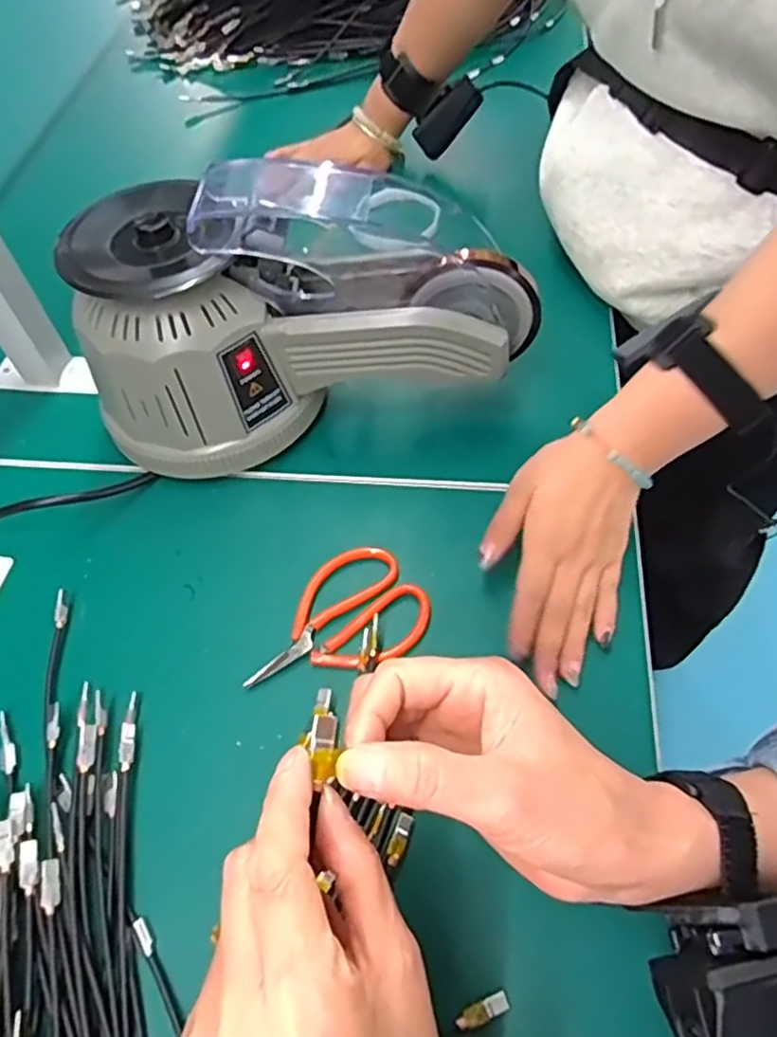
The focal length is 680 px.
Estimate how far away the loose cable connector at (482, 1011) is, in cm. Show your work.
Opposite edges: (455, 1026), (508, 1000)
Physical size ≈ 2.6 cm
Apparent size = √((508 - 455)² + (1026 - 1000)²) = 59 px
Depth = focal length · physical size / apparent size = 680 · 2.6 / 59 = 30.0 cm
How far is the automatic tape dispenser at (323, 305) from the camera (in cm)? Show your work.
Opposite edges: (101, 416), (533, 281)
Physical size ≈ 30.2 cm
Apparent size = √((533 - 101)² + (416 - 281)²) = 453 px
Depth = focal length · physical size / apparent size = 680 · 30.2 / 453 = 45.3 cm
